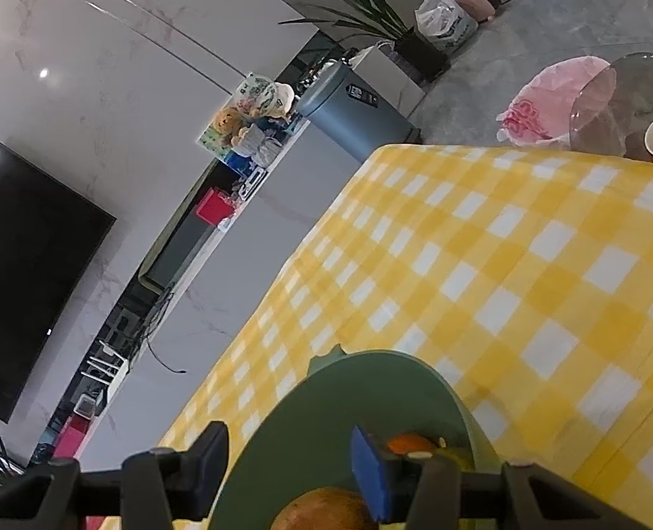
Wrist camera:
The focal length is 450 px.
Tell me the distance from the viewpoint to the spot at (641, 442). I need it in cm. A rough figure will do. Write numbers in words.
Sixteen centimetres.
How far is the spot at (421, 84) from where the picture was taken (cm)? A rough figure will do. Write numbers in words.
One hundred eighty-five centimetres.
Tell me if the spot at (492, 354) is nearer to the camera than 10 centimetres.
No.
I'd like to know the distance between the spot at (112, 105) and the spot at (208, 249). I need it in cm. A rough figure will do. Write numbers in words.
Seventy-five centimetres.
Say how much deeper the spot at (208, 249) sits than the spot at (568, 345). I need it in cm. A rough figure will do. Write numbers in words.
One hundred sixty-one centimetres.
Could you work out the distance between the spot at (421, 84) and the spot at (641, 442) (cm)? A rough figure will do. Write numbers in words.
One hundred ninety-one centimetres.
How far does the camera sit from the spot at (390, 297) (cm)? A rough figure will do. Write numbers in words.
Forty centimetres.
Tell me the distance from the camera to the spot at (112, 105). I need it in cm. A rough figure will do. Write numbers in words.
One hundred seventy-one centimetres.
